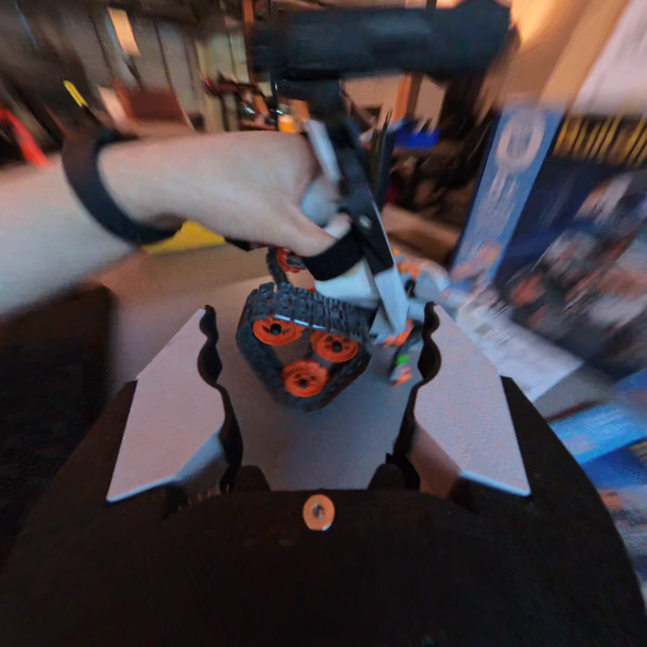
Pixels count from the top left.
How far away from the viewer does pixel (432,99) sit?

393.0 cm

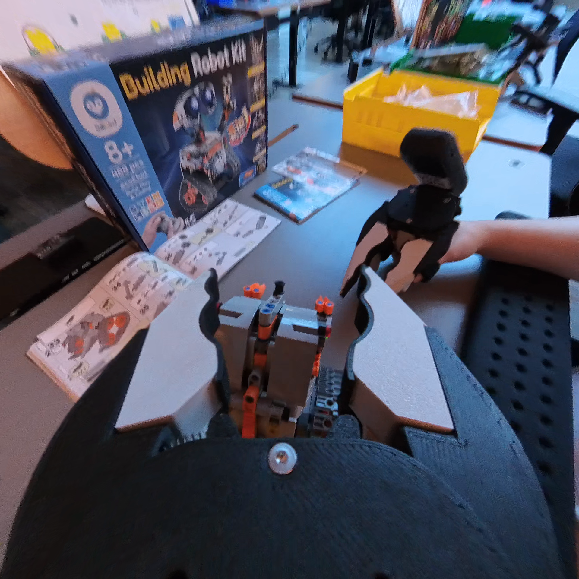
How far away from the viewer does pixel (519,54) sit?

74.7 cm

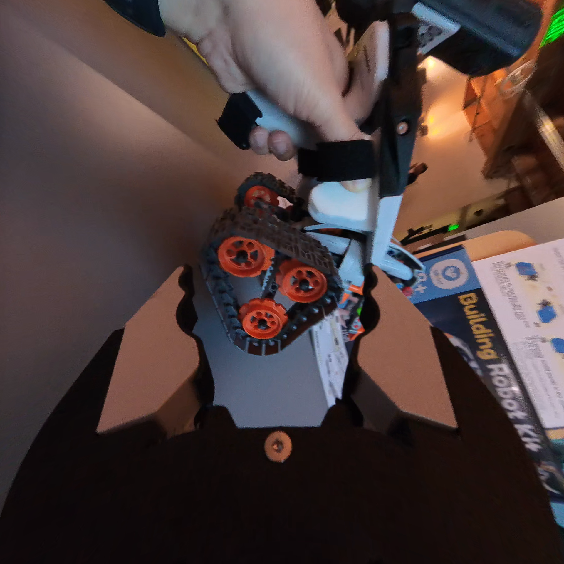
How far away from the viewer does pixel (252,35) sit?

11.1 cm

